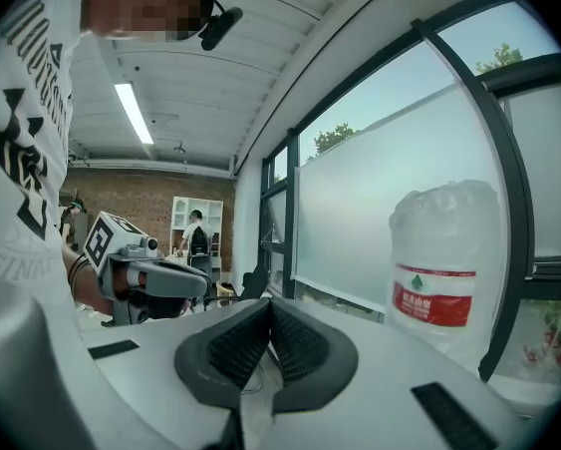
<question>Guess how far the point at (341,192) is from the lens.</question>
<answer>around 115cm</answer>
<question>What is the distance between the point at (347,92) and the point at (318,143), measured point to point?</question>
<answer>around 57cm</answer>
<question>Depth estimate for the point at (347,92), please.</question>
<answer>around 105cm</answer>
